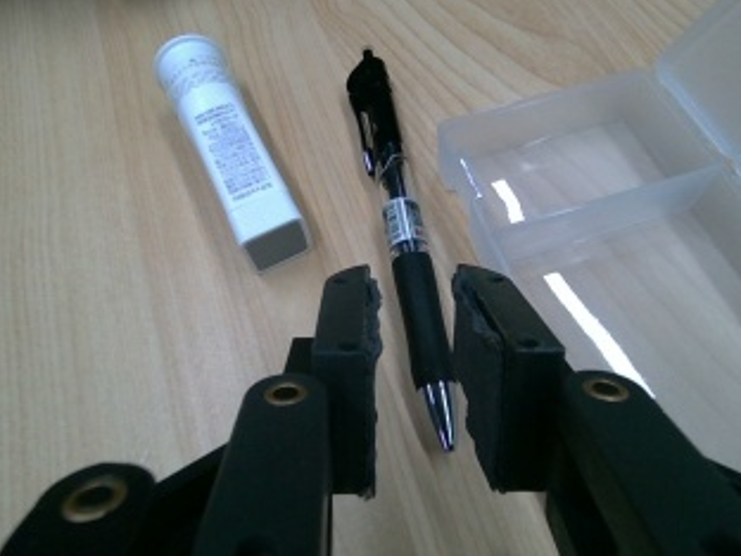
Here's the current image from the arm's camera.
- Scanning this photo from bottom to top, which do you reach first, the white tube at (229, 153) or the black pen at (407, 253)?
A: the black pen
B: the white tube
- A: the black pen
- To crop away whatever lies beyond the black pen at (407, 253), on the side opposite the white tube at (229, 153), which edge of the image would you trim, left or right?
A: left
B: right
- B: right
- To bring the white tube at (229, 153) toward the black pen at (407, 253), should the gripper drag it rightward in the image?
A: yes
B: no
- A: yes
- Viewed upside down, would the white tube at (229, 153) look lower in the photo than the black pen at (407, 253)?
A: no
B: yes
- B: yes
